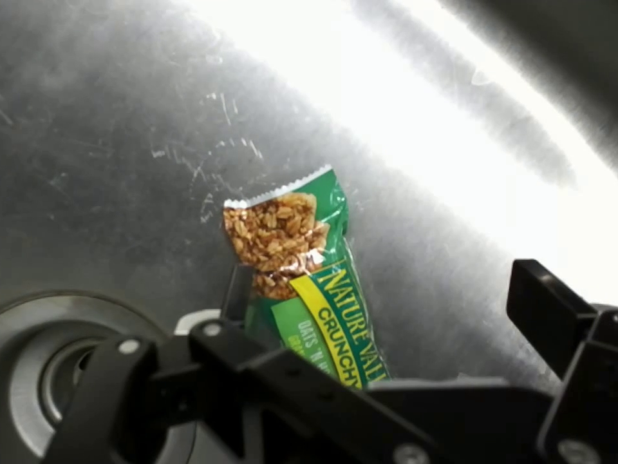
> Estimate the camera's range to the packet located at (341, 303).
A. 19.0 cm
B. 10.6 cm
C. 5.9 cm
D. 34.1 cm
A
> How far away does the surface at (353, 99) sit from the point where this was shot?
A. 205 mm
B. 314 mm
A
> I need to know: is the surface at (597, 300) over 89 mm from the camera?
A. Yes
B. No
A
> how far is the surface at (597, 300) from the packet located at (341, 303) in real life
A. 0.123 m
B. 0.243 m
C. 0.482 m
A
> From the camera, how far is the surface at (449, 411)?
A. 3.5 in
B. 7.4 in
A
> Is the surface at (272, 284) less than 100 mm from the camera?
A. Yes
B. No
B
